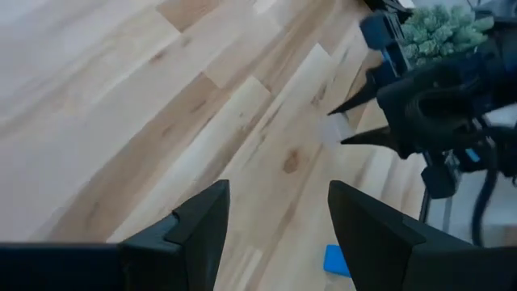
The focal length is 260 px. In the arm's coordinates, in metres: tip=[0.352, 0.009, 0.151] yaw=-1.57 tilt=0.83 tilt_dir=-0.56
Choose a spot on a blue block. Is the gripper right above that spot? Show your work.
Blue block: pixel (334, 263)
Where the gripper would land: (183, 217)
Gap right in the picture ≈ 0.175 m
Gap up in the picture ≈ -0.048 m
Picture right, in the arm's axes = (cos(yaw), sin(yaw)) = (cos(-1.57), sin(-1.57)) = (0.001, -1.000)
Picture up, in the arm's axes = (-sin(yaw), cos(yaw)) = (1.000, 0.001)
Move = gap right · picture right + gap up · picture up = 0.175 · (0.001, -1.000) + (-0.048) · (1.000, 0.001) = (-0.048, -0.175) m
Target = tip + move = (0.352, 0.009) + (-0.048, -0.175) = (0.304, -0.166) m
Length of the move = √((-0.048)² + (-0.175)²) = 0.181 m
Lined up (within 0.02 m)? 0.181 ≥ 0.02, so no
